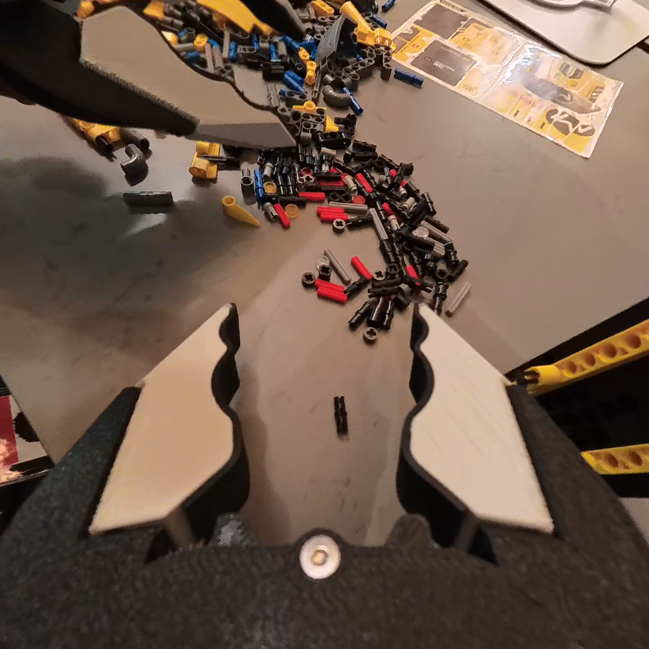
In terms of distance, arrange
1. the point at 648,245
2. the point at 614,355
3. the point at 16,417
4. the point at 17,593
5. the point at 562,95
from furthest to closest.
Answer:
the point at 562,95 > the point at 16,417 > the point at 648,245 > the point at 614,355 > the point at 17,593

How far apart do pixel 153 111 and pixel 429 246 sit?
14.4 cm

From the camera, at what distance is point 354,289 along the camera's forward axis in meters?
0.185

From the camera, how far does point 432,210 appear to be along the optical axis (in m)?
0.216

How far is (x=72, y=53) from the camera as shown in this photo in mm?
115

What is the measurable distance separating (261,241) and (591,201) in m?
0.233

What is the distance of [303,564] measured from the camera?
0.165ft

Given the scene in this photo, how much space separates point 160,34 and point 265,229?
9.0cm

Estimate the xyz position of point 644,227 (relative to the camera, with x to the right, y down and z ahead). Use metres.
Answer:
(0.221, -0.066, 0.239)

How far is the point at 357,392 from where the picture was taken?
6.46 inches

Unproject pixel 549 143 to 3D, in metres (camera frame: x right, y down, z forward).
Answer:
(0.173, -0.137, 0.269)

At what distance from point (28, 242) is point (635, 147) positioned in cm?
42.3

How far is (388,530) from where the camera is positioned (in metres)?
0.139

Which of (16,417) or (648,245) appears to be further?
(16,417)

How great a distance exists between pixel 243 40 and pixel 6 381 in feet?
0.907

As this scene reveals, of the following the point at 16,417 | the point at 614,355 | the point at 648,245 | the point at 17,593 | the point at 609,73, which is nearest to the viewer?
the point at 17,593

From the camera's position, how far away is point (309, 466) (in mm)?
147

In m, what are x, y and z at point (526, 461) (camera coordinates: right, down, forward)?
(0.042, 0.029, 0.070)

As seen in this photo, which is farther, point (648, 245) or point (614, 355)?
point (648, 245)

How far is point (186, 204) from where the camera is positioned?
202mm

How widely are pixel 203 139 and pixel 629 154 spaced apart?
0.320 m

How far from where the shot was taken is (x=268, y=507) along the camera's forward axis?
13.8cm

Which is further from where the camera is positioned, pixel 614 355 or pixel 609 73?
pixel 609 73
